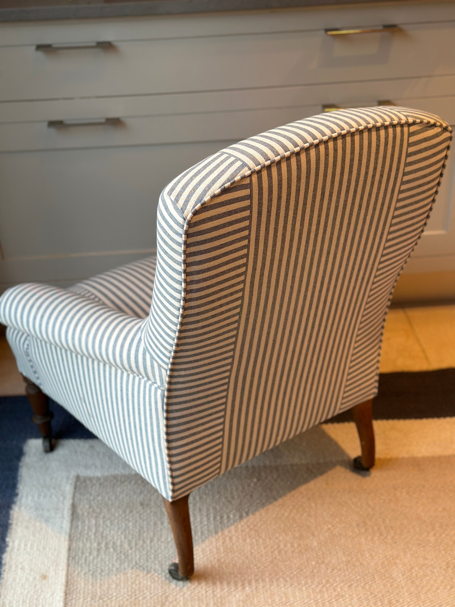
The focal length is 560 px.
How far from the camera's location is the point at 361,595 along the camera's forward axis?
1.06 m

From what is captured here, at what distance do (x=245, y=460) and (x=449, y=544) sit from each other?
0.47 meters

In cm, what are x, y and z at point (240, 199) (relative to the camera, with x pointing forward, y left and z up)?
(62, -1, 12)

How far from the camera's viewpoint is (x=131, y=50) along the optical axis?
1426 mm

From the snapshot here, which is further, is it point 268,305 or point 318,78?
point 318,78

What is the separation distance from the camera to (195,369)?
82 centimetres

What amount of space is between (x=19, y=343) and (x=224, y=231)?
72 cm

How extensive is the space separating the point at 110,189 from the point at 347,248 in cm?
100

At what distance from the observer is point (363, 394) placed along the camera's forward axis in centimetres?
122

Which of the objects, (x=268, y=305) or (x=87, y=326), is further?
(x=87, y=326)

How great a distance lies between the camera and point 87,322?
95cm

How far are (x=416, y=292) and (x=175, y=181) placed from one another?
4.98 feet

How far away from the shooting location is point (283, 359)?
3.06 ft

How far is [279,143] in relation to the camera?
0.64 meters

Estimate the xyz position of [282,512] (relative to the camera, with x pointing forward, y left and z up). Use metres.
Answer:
(1.23, -0.12, -0.46)

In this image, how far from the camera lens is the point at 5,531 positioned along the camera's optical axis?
1199 mm

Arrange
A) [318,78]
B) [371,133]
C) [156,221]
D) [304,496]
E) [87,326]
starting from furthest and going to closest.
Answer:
1. [156,221]
2. [318,78]
3. [304,496]
4. [87,326]
5. [371,133]

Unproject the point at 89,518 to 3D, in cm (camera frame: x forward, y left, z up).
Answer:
(122, 30, -47)

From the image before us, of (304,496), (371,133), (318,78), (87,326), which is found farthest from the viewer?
(318,78)

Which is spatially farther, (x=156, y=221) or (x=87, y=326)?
(x=156, y=221)

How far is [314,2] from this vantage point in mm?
1379

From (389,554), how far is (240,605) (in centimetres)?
32

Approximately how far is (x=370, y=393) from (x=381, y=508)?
0.26 m
